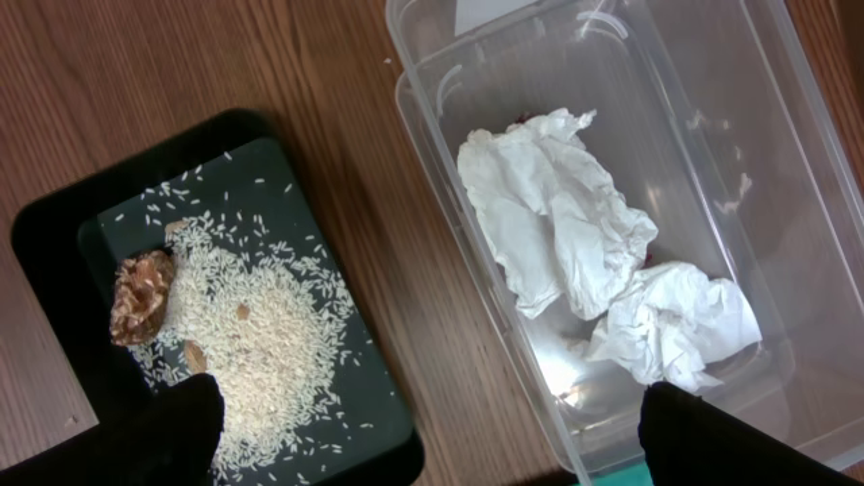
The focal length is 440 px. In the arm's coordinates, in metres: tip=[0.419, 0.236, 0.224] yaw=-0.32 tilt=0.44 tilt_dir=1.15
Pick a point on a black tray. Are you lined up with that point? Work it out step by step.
Black tray: at (73, 243)
Where the gripper would land: (418, 283)
Error right in the picture: about -0.249 m
Error up in the picture: about 0.028 m
Picture right, in the arm's axes = (cos(yaw), sin(yaw)) = (cos(-0.32), sin(-0.32)) = (0.949, -0.315)
Picture up, in the arm's axes = (-sin(yaw), cos(yaw)) = (0.315, 0.949)
Move = error right * picture right + error up * picture up = -0.249 * (0.949, -0.315) + 0.028 * (0.315, 0.949) = (-0.227, 0.105) m
New position = tip + move = (0.419, 0.236) + (-0.227, 0.105) = (0.192, 0.341) m
Length of the move = sqrt((-0.227)^2 + 0.105^2) = 0.250 m
Lined up (within 0.02 m)? 0.250 >= 0.02, so no
